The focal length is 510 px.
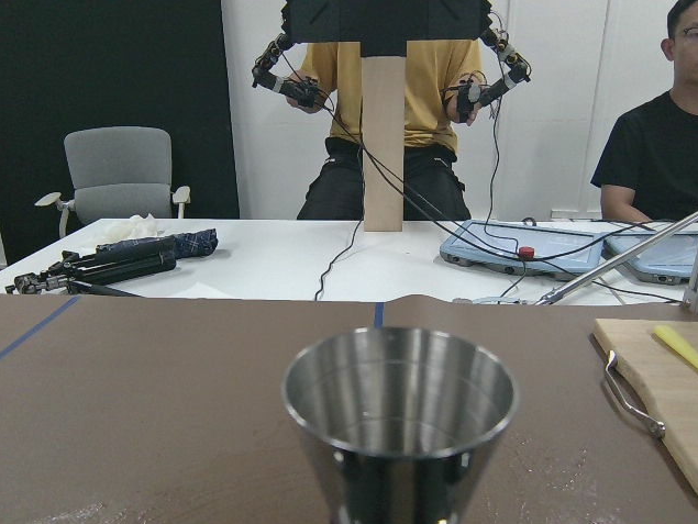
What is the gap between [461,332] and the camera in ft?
1.866

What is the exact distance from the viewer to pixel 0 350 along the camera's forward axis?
55.3cm

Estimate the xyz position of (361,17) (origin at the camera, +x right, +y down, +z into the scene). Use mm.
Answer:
(25, -511, 1069)

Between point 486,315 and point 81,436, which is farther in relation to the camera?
point 486,315

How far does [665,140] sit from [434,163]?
67.9 centimetres

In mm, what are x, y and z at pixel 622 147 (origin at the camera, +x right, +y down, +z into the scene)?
(831, -347, 1551)

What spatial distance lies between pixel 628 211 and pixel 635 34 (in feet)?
3.727

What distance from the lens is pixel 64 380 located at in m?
0.500

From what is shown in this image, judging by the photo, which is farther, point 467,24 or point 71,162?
point 71,162

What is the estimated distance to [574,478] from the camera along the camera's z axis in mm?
369

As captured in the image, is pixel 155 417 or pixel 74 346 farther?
pixel 74 346

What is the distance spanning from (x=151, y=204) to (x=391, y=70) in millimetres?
1508

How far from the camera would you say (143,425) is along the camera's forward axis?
434 millimetres

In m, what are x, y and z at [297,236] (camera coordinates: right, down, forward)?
(-0.123, -0.060, 1.215)

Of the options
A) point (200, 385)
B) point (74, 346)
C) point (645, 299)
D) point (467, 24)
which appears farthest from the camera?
point (467, 24)

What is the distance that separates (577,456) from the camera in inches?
15.37

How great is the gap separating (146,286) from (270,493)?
0.686 meters

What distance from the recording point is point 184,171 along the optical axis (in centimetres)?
236.2

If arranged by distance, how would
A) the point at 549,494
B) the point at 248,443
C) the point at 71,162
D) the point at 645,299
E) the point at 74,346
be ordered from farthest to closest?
the point at 71,162 → the point at 645,299 → the point at 74,346 → the point at 248,443 → the point at 549,494

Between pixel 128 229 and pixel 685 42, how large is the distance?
1.571 meters

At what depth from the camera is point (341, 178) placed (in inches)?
58.97

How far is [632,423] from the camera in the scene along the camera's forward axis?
423 mm

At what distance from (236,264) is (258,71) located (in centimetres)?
51.2
